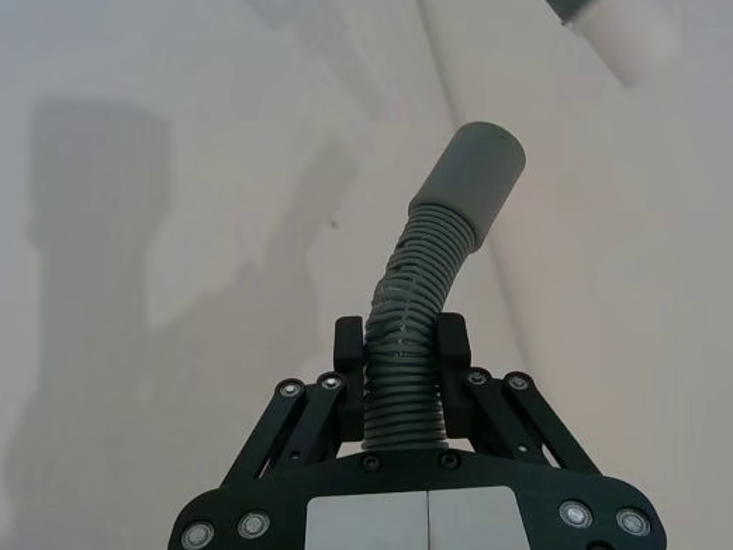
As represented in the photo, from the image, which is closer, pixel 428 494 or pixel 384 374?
pixel 428 494

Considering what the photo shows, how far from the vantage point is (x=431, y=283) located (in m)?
0.163

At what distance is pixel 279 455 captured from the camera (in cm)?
13.6

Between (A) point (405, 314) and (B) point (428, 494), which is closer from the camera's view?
(B) point (428, 494)

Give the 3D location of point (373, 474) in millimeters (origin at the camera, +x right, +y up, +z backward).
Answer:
(2, -42, -115)

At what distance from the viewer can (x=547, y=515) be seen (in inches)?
4.09

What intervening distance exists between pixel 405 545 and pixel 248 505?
1.29 inches

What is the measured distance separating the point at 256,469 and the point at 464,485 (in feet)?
0.156

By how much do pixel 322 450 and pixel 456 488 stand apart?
40 mm

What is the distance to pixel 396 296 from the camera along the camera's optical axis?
161mm

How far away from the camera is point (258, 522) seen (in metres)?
0.107

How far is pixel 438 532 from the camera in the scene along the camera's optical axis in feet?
0.332

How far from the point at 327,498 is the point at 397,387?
48 millimetres

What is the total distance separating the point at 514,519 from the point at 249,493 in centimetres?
5.3

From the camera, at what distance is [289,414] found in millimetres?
141

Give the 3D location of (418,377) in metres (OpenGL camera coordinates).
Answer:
(0.015, -0.029, -0.154)

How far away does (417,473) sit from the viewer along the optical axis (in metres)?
0.114

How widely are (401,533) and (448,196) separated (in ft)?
0.330

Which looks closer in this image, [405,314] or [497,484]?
[497,484]

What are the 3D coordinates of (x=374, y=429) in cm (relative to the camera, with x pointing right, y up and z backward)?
(0.2, -4.2, -15.0)

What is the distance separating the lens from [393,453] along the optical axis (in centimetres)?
11.9
